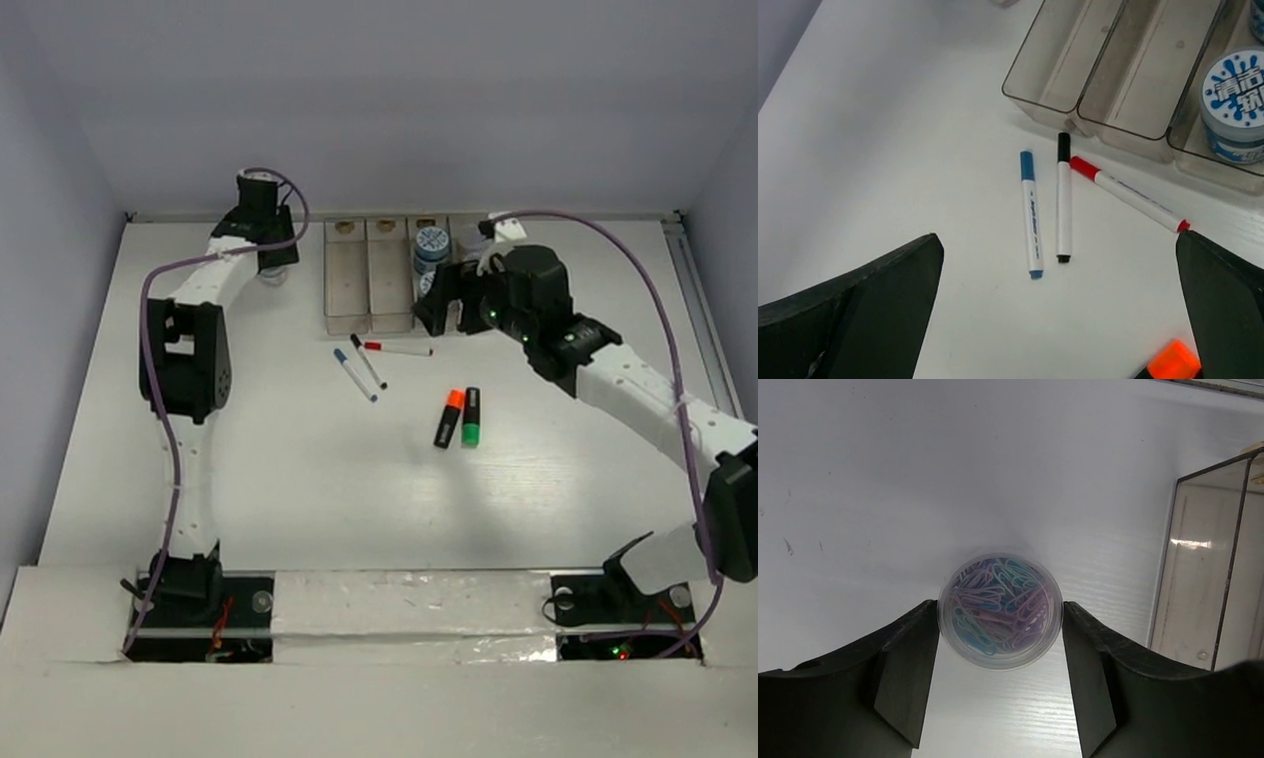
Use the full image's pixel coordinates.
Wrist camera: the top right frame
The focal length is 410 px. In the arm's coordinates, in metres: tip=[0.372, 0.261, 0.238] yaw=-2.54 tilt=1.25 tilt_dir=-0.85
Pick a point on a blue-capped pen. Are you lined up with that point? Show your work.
Blue-capped pen: at (1030, 212)
Spot straight below the gripper: (1156, 295)
Gap right in the picture ≈ -0.110 m
Gap up in the picture ≈ 0.079 m
Picture right, in the arm's axes = (cos(yaw), sin(yaw)) = (cos(-2.54), sin(-2.54)) = (-0.824, -0.566)
Picture up, in the arm's axes = (-sin(yaw), cos(yaw)) = (0.566, -0.824)
Move = gap right × picture right + gap up × picture up = -0.110 × (-0.824, -0.566) + 0.079 × (0.566, -0.824) = (0.135, -0.003) m
New position = tip + move = (0.372, 0.261) + (0.135, -0.003) = (0.507, 0.258) m
Length of the move = √(0.135² + (-0.003)²) = 0.135 m
Lined up (within 0.02 m)? 0.135 ≥ 0.02, so no
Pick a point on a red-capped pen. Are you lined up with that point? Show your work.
Red-capped pen: at (1128, 194)
Spot straight below the gripper: (1156, 295)
Gap right in the picture ≈ -0.016 m
Gap up in the picture ≈ 0.084 m
Picture right, in the arm's axes = (cos(yaw), sin(yaw)) = (cos(-2.54), sin(-2.54)) = (-0.824, -0.566)
Picture up, in the arm's axes = (-sin(yaw), cos(yaw)) = (0.566, -0.824)
Move = gap right × picture right + gap up × picture up = -0.016 × (-0.824, -0.566) + 0.084 × (0.566, -0.824) = (0.061, -0.060) m
New position = tip + move = (0.372, 0.261) + (0.061, -0.060) = (0.433, 0.201) m
Length of the move = √(0.061² + (-0.060)²) = 0.086 m
Lined up (within 0.02 m)? 0.086 ≥ 0.02, so no
